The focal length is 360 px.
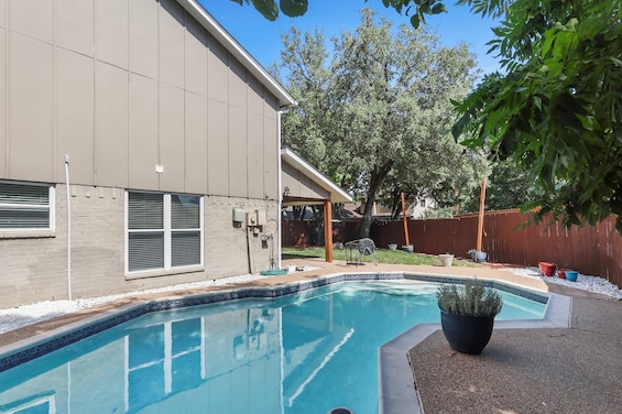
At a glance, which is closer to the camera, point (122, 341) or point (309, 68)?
point (122, 341)

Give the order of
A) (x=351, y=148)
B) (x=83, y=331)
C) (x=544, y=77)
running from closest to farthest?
(x=544, y=77), (x=83, y=331), (x=351, y=148)

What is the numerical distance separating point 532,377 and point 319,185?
10027 mm

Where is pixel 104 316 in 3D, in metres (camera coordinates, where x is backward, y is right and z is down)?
(-5.92, -3.40, 1.80)

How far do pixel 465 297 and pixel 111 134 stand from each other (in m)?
7.55

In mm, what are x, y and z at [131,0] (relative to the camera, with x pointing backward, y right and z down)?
(-8380, -4069, -4676)

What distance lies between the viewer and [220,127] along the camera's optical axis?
10007 mm

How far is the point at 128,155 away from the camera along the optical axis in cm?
809

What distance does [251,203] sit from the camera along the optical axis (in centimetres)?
1078

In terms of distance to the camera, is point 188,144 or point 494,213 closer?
point 188,144

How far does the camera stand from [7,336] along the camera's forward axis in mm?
4866

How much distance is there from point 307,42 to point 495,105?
70.1ft

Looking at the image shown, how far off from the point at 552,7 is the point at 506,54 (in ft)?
2.17

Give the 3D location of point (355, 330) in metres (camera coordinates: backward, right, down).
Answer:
(-6.58, 0.81, 2.29)

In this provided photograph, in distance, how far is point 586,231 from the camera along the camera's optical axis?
968 centimetres

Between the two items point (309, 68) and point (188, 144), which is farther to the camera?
point (309, 68)

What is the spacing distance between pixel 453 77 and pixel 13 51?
17.8 meters

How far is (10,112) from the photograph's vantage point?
6515 millimetres

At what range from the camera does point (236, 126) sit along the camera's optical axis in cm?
1040

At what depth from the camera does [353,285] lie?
10.6m

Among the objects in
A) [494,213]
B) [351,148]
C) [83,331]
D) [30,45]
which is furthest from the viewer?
[351,148]

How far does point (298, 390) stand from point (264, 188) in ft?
24.7

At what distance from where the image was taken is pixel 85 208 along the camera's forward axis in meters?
7.43
